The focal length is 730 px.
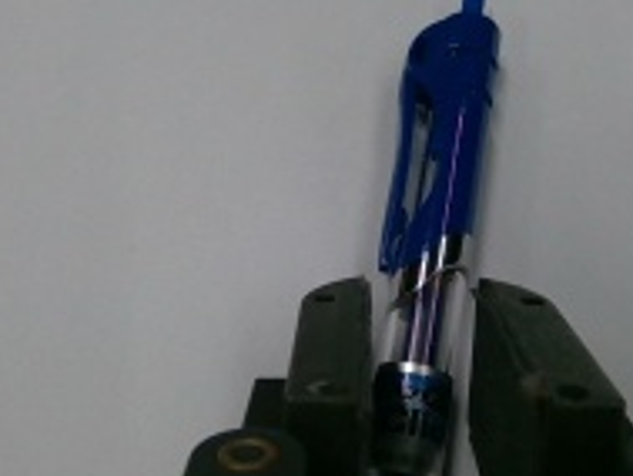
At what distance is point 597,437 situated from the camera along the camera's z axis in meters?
0.07

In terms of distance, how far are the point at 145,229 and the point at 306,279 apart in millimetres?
30

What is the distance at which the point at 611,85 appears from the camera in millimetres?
134

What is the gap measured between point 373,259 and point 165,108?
0.05m

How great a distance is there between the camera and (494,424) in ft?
0.26

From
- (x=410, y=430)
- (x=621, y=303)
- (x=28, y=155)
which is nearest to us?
(x=410, y=430)

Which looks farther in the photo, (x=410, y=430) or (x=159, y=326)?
(x=159, y=326)

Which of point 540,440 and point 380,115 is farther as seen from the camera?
point 380,115

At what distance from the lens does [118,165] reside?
133mm

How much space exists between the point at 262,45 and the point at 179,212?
38 mm

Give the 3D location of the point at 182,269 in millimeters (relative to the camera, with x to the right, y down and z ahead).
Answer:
(-22, 5, 123)

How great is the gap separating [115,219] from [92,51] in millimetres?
38

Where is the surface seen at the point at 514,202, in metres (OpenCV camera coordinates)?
(0.034, -0.006, 0.124)

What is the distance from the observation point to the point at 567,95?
133mm

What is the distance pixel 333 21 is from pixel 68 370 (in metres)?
0.08

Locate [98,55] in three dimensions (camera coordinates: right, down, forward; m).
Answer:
(-0.042, -0.035, 0.145)

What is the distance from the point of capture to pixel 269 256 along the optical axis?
0.403 ft

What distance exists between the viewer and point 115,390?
0.375ft

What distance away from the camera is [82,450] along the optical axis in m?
0.11

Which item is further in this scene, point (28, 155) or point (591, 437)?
point (28, 155)

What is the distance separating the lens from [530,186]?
0.12m

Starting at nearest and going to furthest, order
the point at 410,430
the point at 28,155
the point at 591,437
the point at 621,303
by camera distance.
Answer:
the point at 591,437, the point at 410,430, the point at 621,303, the point at 28,155

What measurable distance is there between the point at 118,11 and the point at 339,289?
81mm
